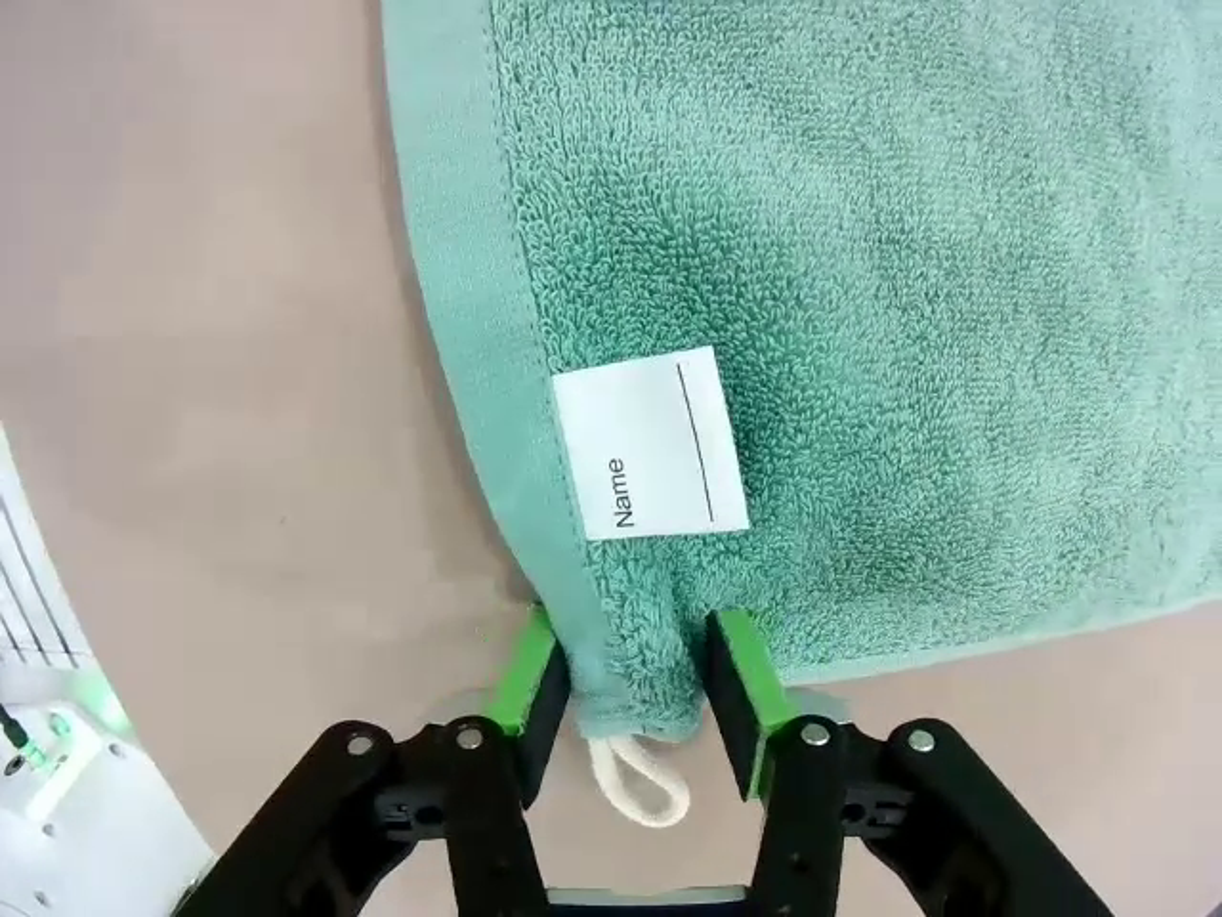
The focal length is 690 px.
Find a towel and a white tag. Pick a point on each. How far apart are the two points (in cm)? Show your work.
Towel: at (860, 287), depth ≈ 12.0 cm
White tag: at (650, 446), depth ≈ 12.7 cm
Gap in the image plane ≈ 4.9 cm
Depth gap = 12.7 − 12.0 = 0.7 cm
Total distance = √(gap in the image plane² + depth gap²) = √(4.9² + 0.7²) = 4.9 cm
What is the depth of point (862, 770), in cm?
9.4
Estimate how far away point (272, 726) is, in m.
0.165
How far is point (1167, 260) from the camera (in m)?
0.118
